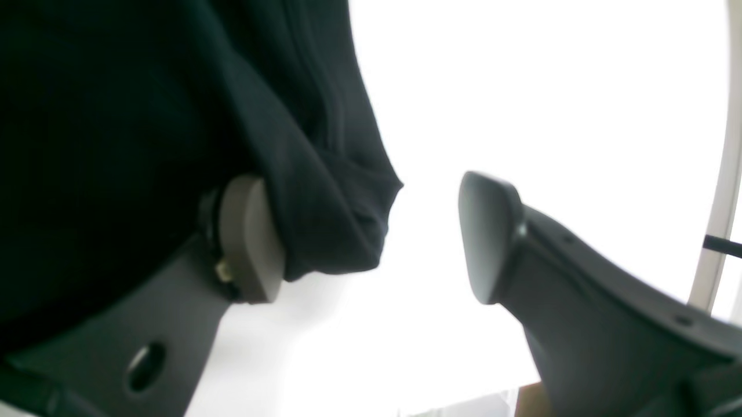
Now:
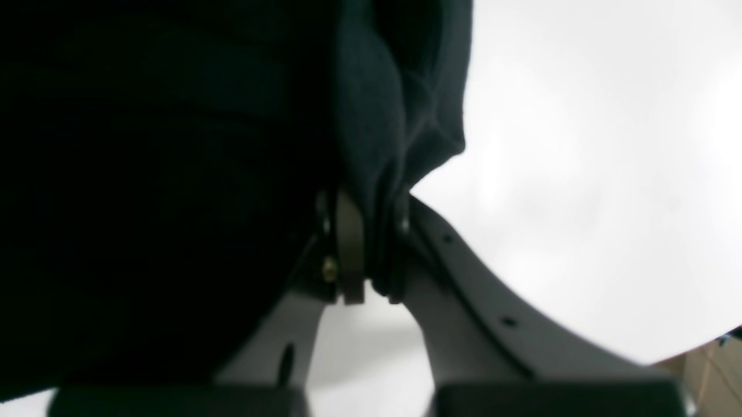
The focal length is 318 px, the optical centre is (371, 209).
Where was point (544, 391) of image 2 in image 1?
on the gripper
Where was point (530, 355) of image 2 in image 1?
on the gripper
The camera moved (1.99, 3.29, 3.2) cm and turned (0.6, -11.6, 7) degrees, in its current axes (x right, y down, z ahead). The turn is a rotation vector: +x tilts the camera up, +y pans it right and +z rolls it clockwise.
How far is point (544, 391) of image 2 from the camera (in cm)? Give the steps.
In image 1: it moves with the camera, so can't triangulate
Depth: about 3.7 cm
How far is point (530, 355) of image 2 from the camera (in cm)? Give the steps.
In image 1: it moves with the camera, so can't triangulate
Depth: about 4.9 cm
